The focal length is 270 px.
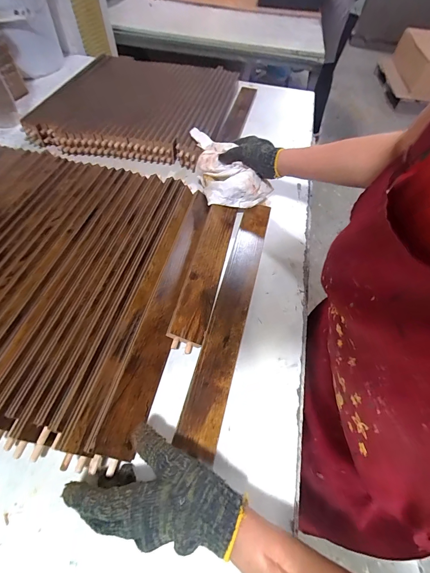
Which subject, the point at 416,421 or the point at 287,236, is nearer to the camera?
the point at 416,421

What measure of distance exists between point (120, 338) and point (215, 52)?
1517mm

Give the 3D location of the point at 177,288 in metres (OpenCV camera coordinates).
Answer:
(-0.060, 0.002, 0.436)

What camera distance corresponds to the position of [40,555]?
290 millimetres

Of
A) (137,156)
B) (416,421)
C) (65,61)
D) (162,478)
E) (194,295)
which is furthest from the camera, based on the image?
(65,61)

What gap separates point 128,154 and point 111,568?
0.710m

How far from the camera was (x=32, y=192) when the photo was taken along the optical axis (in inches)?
19.87

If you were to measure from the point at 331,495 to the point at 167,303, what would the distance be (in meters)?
0.346

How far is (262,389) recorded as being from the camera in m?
0.385

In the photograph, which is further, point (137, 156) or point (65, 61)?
point (65, 61)

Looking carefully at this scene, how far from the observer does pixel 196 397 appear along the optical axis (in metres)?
0.363

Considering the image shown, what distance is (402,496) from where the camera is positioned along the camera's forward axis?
20.7 centimetres

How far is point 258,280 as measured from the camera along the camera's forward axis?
48.2 centimetres

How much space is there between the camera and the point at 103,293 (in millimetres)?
399

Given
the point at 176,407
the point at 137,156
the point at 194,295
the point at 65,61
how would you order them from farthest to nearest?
1. the point at 65,61
2. the point at 137,156
3. the point at 194,295
4. the point at 176,407

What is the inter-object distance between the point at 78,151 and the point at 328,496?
32.53 inches

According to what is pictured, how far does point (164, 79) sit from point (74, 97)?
1.006ft

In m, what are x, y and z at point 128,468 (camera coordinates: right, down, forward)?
(-0.101, 0.211, 0.323)

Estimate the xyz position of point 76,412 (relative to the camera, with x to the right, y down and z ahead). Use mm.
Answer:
(-158, 142, 314)

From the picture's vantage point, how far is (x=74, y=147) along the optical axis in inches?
25.23

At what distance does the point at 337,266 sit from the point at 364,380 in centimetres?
9.4

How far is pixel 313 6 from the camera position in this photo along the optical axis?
1.814 meters
